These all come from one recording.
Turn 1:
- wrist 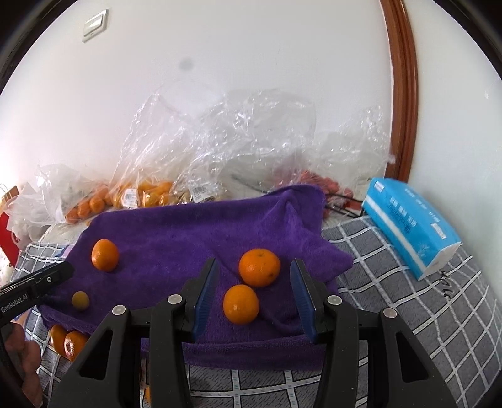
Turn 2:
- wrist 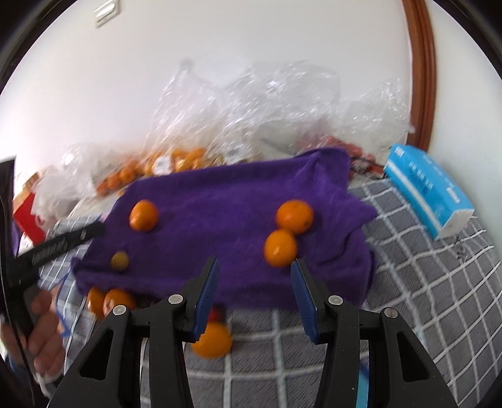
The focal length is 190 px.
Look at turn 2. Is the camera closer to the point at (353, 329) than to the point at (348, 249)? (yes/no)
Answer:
yes
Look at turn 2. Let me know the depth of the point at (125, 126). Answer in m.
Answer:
Its depth is about 0.394 metres.
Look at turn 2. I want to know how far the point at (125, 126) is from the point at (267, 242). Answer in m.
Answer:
Estimated: 0.491 metres.
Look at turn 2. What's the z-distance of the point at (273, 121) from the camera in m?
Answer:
The camera is 0.280 metres from the point at (273, 121).
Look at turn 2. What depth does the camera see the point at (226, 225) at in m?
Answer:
0.240 metres.
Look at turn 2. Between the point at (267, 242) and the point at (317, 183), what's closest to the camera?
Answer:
Pretty sure it's the point at (267, 242).
